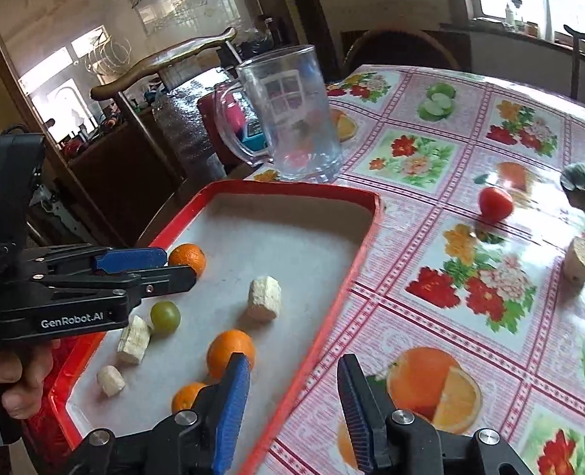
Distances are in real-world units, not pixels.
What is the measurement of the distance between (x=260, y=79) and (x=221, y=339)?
0.240 m

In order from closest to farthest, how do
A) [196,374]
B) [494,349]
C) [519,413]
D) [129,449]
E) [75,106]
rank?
[129,449], [519,413], [494,349], [196,374], [75,106]

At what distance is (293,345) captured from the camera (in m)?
0.195

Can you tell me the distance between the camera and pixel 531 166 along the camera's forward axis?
252 millimetres

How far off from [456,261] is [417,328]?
0.069 m

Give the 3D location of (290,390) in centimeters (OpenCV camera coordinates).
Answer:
(-0.1, 8.1, 14.3)

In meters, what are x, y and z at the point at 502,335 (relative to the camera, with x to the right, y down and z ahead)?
(0.141, 0.059, 0.154)

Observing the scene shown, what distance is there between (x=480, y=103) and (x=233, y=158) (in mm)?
404

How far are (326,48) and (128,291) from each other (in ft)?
6.071

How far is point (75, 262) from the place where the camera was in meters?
0.179

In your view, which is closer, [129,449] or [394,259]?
[129,449]

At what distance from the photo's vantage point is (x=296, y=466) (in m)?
0.134

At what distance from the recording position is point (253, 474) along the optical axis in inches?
5.00

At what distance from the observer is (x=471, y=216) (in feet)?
0.779

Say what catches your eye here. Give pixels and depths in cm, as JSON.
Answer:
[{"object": "floral plastic tablecloth", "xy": [501, 290], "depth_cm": 17.8}, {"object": "small red tomato", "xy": [495, 203], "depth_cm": 21.3}]

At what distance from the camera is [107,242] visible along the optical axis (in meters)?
1.117

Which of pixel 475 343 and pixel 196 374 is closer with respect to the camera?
pixel 475 343

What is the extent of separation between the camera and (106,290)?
0.439 ft
